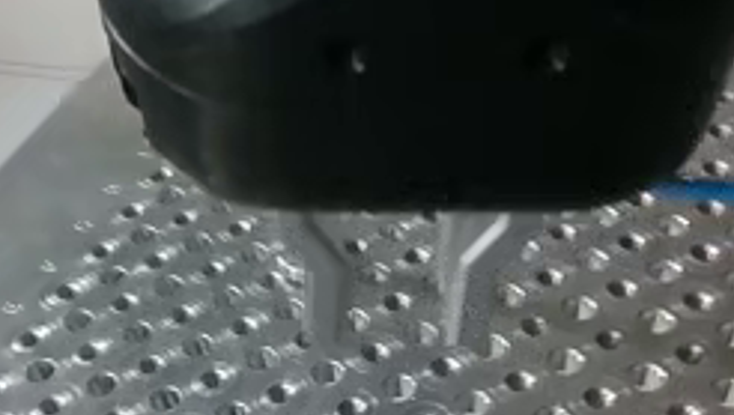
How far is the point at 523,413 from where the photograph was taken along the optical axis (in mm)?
230

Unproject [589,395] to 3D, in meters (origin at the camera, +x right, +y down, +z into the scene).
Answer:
(0.057, 0.048, 0.233)

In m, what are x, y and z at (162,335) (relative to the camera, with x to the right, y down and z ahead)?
(-0.059, 0.037, 0.259)

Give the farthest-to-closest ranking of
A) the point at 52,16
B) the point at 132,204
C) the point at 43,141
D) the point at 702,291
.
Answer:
1. the point at 52,16
2. the point at 43,141
3. the point at 132,204
4. the point at 702,291

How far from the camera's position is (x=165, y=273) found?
280 mm

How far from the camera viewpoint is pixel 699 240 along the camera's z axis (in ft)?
0.891

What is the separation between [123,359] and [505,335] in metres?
0.108

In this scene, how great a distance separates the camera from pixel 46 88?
1643 mm

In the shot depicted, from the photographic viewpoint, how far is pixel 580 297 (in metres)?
0.259

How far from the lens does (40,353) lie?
0.258m

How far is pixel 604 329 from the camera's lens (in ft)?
0.816

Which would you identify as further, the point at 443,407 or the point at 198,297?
the point at 198,297

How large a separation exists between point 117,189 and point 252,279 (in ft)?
0.234

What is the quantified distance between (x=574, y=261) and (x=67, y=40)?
1.490m

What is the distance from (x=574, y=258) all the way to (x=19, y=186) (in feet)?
0.635

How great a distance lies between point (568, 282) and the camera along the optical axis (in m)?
0.263

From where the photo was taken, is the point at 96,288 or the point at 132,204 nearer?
the point at 96,288

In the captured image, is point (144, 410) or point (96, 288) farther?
point (96, 288)

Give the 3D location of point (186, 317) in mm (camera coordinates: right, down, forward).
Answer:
(-54, 33, 268)

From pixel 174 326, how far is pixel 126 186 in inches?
2.90

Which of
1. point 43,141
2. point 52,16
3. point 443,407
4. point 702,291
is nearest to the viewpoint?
point 443,407

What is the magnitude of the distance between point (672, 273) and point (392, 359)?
8.6cm

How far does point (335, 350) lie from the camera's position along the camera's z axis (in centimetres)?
25.1
